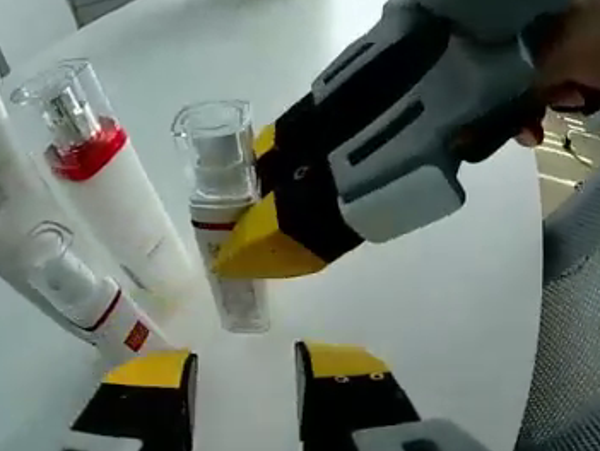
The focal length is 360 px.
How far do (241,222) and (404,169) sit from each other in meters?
0.063

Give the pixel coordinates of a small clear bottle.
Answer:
(79, 287)

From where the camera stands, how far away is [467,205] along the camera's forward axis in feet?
0.871

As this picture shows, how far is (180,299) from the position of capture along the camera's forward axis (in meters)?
0.235

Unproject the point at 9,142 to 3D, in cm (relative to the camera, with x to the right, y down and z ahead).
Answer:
(-11.8, -3.1, 11.0)

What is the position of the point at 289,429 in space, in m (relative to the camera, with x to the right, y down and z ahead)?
(-0.001, 0.113, 0.177)

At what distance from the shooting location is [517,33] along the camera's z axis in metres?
0.070

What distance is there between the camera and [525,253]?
230 mm

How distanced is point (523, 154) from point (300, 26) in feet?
1.419

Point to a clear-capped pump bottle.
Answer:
(221,217)

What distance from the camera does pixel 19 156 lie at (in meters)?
0.116

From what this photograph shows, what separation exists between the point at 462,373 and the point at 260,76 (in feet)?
1.321

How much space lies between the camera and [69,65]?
13.1 cm

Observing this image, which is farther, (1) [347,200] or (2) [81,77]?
(2) [81,77]

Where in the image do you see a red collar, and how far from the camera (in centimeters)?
(89, 154), 14.5 centimeters

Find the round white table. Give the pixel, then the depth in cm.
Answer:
(436, 299), 21.9 cm

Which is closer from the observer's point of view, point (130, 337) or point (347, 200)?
point (347, 200)

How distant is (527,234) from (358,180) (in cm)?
21.8

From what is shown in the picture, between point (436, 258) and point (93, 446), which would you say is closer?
point (93, 446)

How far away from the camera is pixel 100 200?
6.10 inches

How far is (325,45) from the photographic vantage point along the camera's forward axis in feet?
1.593
